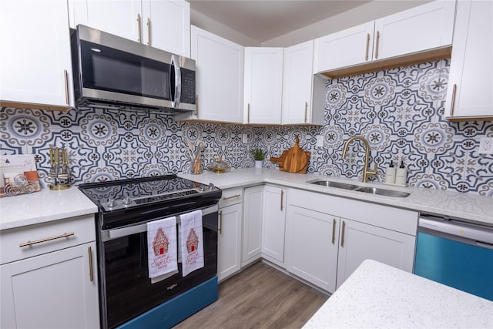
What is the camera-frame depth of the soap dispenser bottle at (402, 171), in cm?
189.4
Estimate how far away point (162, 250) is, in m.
1.381
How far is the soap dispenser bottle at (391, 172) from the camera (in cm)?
194.5
